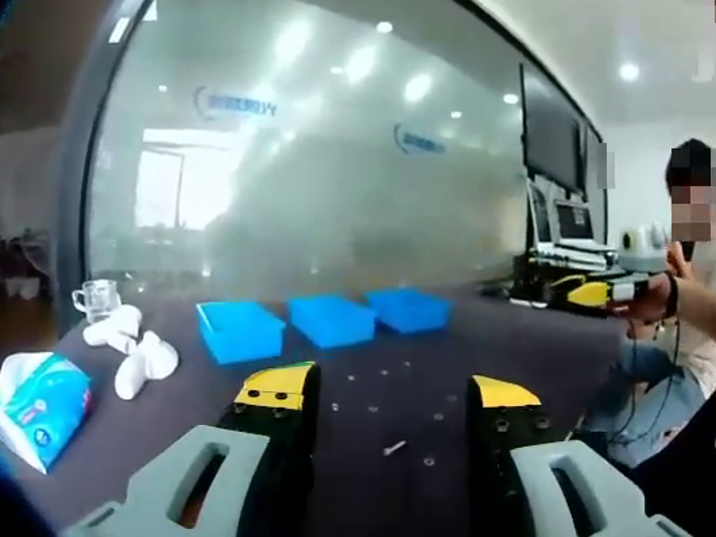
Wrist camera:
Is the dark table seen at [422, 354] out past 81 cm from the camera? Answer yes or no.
No
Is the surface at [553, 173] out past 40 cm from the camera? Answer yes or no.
Yes
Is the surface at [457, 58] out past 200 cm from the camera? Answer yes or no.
No
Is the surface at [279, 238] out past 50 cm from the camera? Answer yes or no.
Yes
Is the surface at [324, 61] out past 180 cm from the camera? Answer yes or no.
No
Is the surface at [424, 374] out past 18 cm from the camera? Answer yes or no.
Yes
